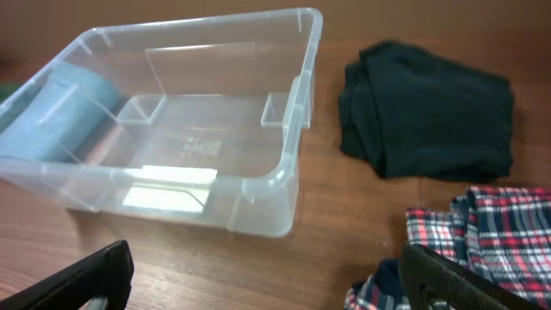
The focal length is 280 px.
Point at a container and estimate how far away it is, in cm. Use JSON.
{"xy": [151, 133], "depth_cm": 46.4}
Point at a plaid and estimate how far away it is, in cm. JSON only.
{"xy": [491, 236], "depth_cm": 24.3}
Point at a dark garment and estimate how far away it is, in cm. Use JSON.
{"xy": [425, 108], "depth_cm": 33.3}
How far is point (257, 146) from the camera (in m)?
0.40
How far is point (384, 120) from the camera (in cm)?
34.1
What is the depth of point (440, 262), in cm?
7.7
